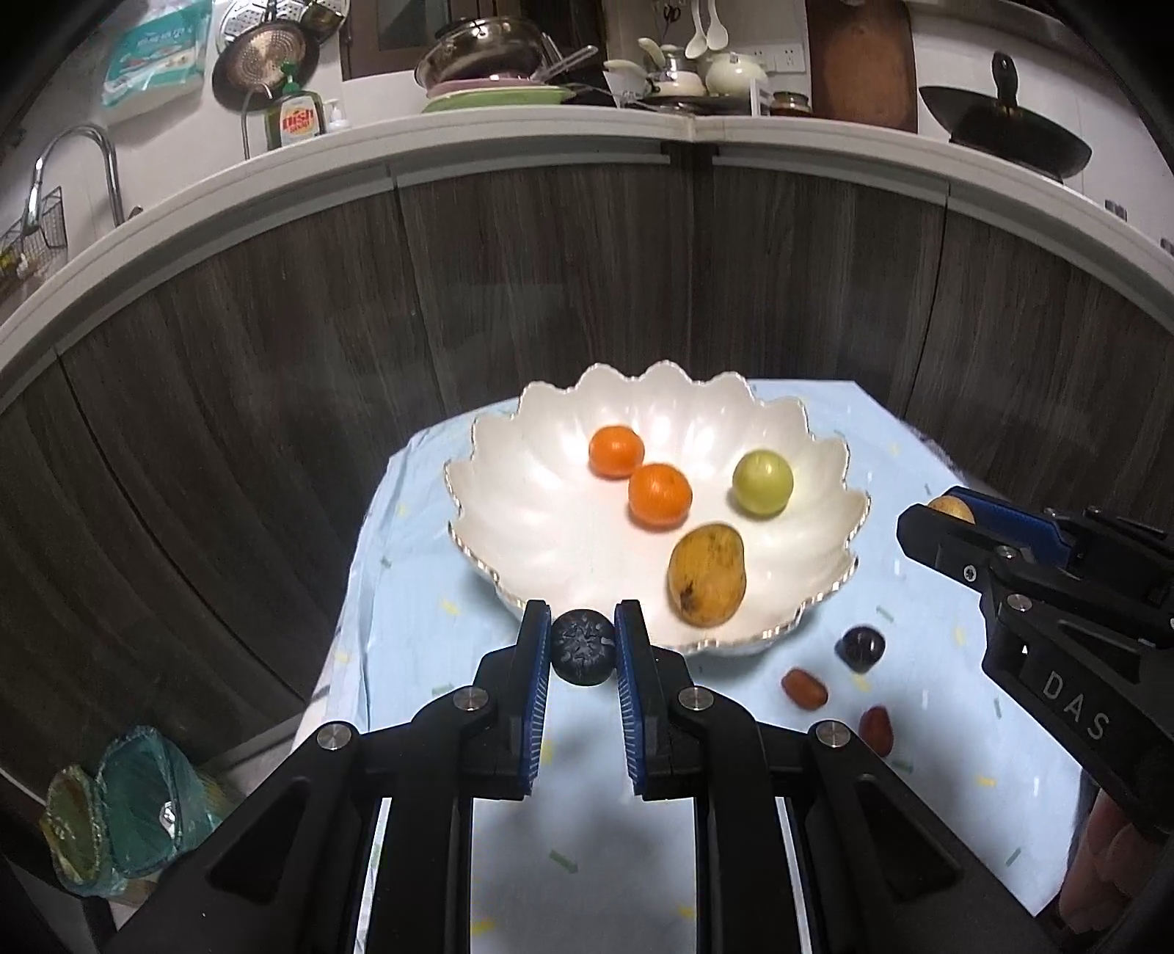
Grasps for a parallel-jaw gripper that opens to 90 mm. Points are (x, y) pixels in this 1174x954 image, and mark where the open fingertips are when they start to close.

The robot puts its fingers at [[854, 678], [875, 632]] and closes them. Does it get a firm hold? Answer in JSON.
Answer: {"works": true}

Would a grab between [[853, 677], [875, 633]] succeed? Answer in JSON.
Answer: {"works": true}

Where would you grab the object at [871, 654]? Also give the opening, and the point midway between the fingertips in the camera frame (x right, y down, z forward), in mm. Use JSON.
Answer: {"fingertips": [[851, 689], [868, 618]], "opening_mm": 56, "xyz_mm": [174, 96, 231]}

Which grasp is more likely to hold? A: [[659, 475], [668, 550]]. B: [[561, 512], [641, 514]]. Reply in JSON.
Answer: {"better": "A", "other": "finger_hits_object"}

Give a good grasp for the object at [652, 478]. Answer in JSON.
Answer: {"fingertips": [[619, 513], [696, 500]]}

